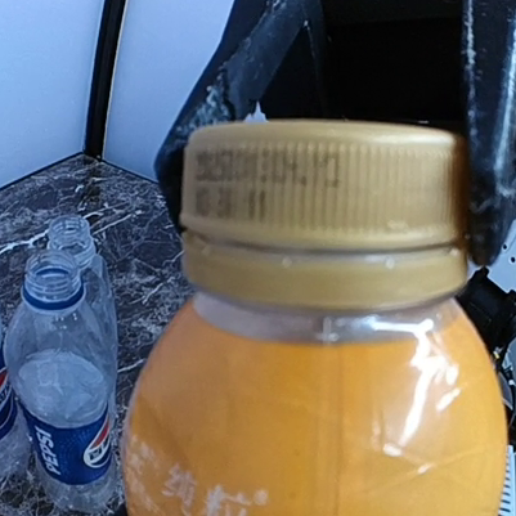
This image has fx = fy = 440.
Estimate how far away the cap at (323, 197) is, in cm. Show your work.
Physical span ≈ 2.1 cm
Endpoints: (323, 121), (323, 308)
Span in the image = 308 − 121 = 187 px
Distance from the camera = focal length × physical span / span in the image = 440 × 2.1 / 187 = 4.9 cm
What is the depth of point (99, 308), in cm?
26.9
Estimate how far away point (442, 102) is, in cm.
12.0
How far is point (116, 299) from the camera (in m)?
0.500
